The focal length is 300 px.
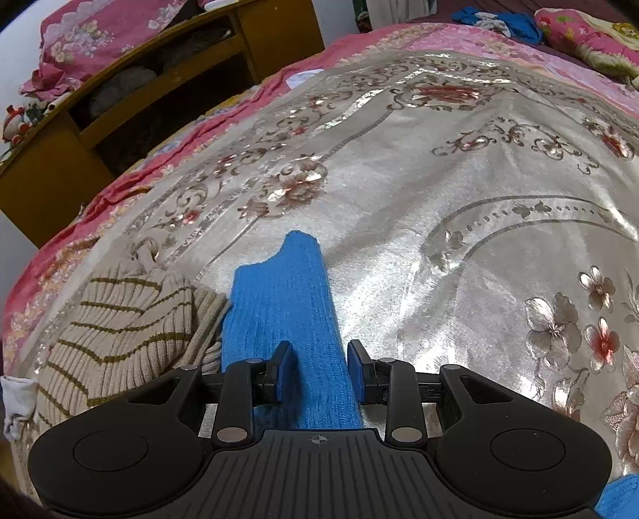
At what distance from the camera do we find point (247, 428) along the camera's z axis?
0.059 m

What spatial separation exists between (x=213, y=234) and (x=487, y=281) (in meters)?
0.246

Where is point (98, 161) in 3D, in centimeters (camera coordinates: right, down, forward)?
(-68.5, -35.5, 68.4)

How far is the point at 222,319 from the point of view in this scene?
19.7 centimetres

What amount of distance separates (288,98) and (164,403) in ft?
1.644

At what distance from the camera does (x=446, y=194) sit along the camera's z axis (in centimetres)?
22.3

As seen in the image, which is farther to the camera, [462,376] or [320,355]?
[320,355]

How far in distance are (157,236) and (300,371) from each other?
26.0 centimetres

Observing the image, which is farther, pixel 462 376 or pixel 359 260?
pixel 359 260

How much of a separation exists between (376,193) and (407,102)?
21.0 centimetres

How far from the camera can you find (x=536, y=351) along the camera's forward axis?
0.145 meters

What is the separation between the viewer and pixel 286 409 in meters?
0.133

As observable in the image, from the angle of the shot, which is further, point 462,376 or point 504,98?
point 504,98

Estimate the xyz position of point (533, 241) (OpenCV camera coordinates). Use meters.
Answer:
(0.163, -0.027, 0.185)

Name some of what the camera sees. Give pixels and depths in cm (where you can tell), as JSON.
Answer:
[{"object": "beige striped sweater", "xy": [120, 319], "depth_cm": 20.5}, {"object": "folded pink quilt", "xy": [100, 31]}, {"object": "blue ribbed garment", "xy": [287, 303], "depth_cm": 19.1}, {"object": "shiny silver-beige floral bedcover", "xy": [398, 223], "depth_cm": 22.0}, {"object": "flowered pillow", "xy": [582, 36]}, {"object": "pink flowered sheet", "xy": [131, 187], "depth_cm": 41.6}]

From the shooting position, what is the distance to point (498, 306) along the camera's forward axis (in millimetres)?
167

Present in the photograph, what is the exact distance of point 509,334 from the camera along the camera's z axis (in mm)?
156

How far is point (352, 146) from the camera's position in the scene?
0.307 m
